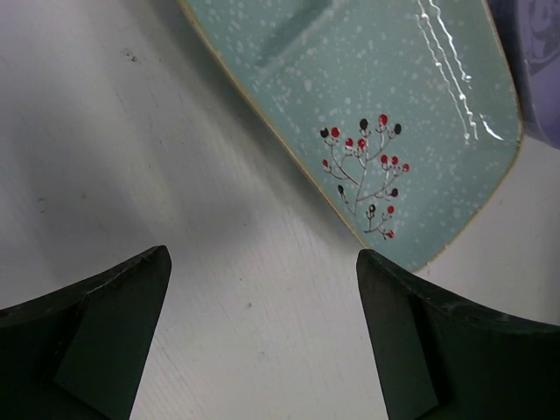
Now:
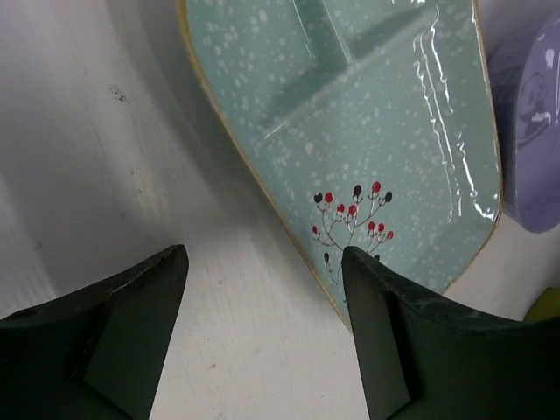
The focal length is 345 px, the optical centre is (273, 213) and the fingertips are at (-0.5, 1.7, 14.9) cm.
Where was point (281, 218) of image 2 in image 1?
[288, 149]
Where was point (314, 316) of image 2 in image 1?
[340, 253]
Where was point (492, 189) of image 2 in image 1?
[508, 110]
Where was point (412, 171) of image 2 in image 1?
[419, 101]
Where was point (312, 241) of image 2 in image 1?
[324, 173]
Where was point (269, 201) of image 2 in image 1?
[275, 134]
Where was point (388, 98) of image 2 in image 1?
[381, 29]
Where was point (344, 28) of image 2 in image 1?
out of view
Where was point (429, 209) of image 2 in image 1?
[443, 139]
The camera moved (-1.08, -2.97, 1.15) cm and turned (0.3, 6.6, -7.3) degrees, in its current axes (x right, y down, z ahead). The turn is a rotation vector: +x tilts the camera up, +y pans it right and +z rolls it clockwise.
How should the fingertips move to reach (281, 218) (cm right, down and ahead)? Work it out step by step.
Same point in image 1: (288, 149)
Lens distortion: small
With the camera's turn undone = (288, 149) rotated by (-0.3, -6.6, 7.3) degrees = (256, 151)
Disparity in y = 151 - 218 = -67 px
Pixels from centre = 151 - 213 = -62 px
Depth = (focal length * move down - pixels from centre * move ahead) / disparity = (345 * (-2.97) - (-62) * 1.15) / (-67) = (-1024.65 - (-71.3)) / (-67) = -953.35 / (-67) = 14.2 cm
Right of the camera = (x - centre x) * depth / focal length = (281 - 273) * 14.2 / 345 = 0.3 cm
Down from the camera = (y - centre y) * depth / focal length = (218 - 213) * 14.2 / 345 = 0.2 cm
Offset = (right, down, depth) - fingertips = (0.3, 0.2, 14.2) - (-0.5, 1.7, 14.9) = (0.8, -1.5, -0.7) cm
Between the fingers? maybe
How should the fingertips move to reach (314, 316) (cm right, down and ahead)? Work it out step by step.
Same point in image 1: (340, 253)
Lens distortion: small
With the camera's turn undone = (340, 253) rotated by (-0.3, -6.6, 7.3) degrees = (294, 260)
Disparity in y = 260 - 316 = -56 px
Pixels from centre = 260 - 213 = 47 px
Depth = (focal length * move down - pixels from centre * move ahead) / disparity = (345 * (-2.97) - 47 * 1.15) / (-56) = (-1024.65 - 54.05) / (-56) = -1078.7 / (-56) = 19.3 cm
Right of the camera = (x - centre x) * depth / focal length = (314 - 273) * 19.3 / 345 = 2.3 cm
Down from the camera = (y - centre y) * depth / focal length = (316 - 213) * 19.3 / 345 = 5.8 cm
Offset = (right, down, depth) - fingertips = (2.3, 5.8, 19.3) - (-0.5, 1.7, 14.9) = (2.8, 4.1, 4.4) cm
Between the fingers? no
